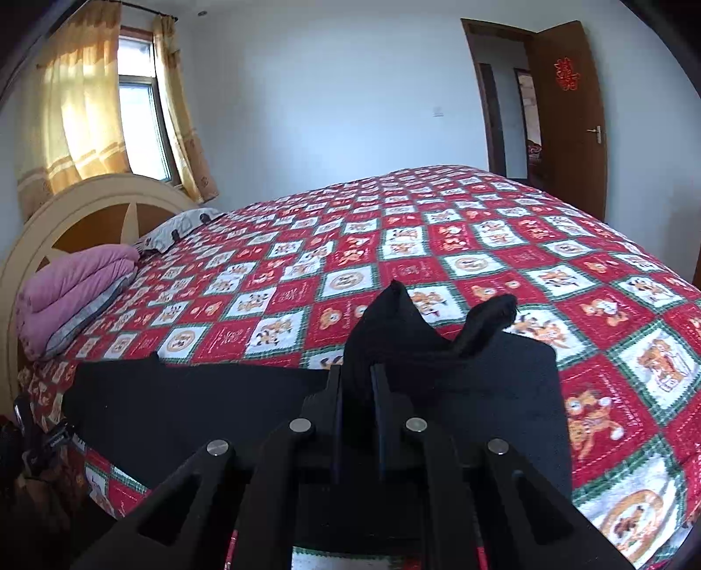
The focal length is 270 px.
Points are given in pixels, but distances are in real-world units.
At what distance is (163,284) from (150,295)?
0.203 ft

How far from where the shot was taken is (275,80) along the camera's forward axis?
1.64 m

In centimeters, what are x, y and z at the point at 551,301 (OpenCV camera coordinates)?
(21.4, 0.0, 23.3)

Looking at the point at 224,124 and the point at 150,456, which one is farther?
the point at 224,124

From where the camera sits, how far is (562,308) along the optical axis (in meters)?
0.22

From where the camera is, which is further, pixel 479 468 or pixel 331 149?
pixel 331 149

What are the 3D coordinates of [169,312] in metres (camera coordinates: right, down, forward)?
(-0.358, 0.021, 0.437)

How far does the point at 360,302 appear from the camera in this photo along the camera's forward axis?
333 millimetres

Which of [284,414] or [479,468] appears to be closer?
[479,468]

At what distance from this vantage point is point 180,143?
135.7cm

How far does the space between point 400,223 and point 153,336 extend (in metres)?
0.54

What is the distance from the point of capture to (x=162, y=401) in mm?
222

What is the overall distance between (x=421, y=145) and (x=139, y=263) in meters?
2.19

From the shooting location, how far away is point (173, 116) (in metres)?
1.23

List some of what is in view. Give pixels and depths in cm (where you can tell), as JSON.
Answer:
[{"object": "red patchwork bedspread", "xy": [438, 245], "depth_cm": 45.2}, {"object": "black pants", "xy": [438, 394]}]

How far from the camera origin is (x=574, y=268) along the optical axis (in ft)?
0.90

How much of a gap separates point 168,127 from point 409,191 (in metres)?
1.78

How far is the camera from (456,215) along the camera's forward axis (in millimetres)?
549
